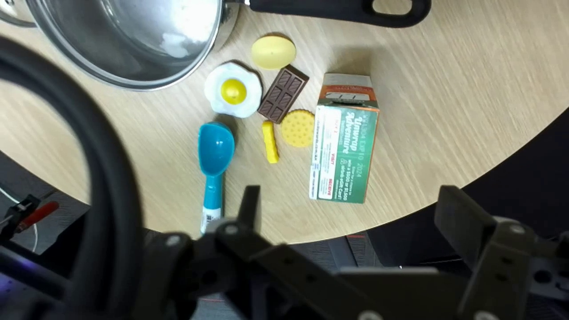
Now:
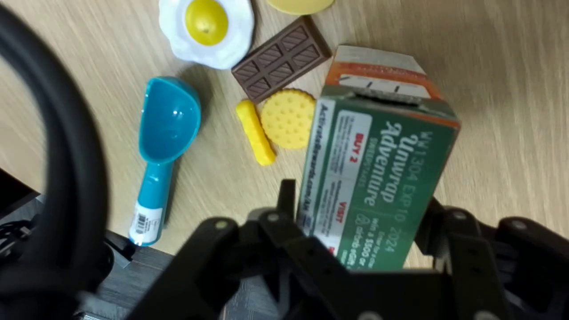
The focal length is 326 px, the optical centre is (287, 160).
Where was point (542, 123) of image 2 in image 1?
[434, 94]
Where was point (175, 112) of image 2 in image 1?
[217, 142]
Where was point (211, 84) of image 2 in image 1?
[237, 123]
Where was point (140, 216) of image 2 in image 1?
[208, 216]
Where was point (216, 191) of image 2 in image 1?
hidden
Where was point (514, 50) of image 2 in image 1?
[402, 58]
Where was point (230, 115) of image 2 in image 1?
[250, 137]
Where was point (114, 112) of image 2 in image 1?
[177, 153]
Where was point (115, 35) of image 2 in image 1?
[172, 106]
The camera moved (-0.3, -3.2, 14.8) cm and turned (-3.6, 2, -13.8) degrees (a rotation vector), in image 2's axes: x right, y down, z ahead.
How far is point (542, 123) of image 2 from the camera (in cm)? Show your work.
In image 1: (434, 94)
Lens distortion: small
Without the rotation = (434, 94) rotated by (3.6, -2, 13.8) degrees = (436, 110)
Disparity in x = 436 - 542 = -106 px
Pixels from centre = 436 - 287 = 149 px
Depth = (focal length * move right - pixels from centre * move ahead) / disparity = (326 * (-0.3) - 149 * 14.8) / (-106) = (-97.8 - 2205.2) / (-106) = -2303 / (-106) = 21.7 cm
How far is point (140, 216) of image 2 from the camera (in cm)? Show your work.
In image 1: (208, 216)
Lens distortion: small
Without the rotation = (208, 216) rotated by (3.6, -2, 13.8) degrees = (188, 174)
Disparity in x = 188 - 140 = 48 px
Pixels from centre = 188 - 287 = -99 px
Depth = (focal length * move right - pixels from centre * move ahead) / disparity = (326 * (-0.3) - (-99) * 14.8) / 48 = (-97.8 - (-1465.2)) / 48 = 1367.4 / 48 = 28.5 cm
